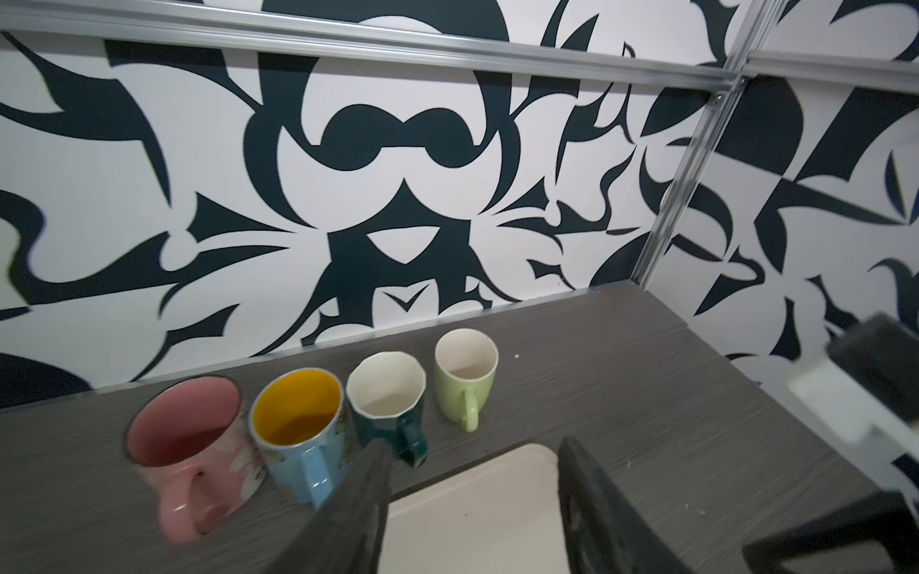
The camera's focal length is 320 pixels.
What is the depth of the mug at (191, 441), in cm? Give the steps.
Real size ≈ 13.2 cm
Opposite edges: (166, 389), (226, 514)
Size in the image = sqrt((226 - 166)^2 + (514 - 389)^2) = 139 px
Distance = focal length * real size / size in the image = 320 * 13.2 / 139 = 30.4 cm
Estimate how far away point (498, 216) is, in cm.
58.0
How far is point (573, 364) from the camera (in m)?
0.561
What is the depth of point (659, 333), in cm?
65.1
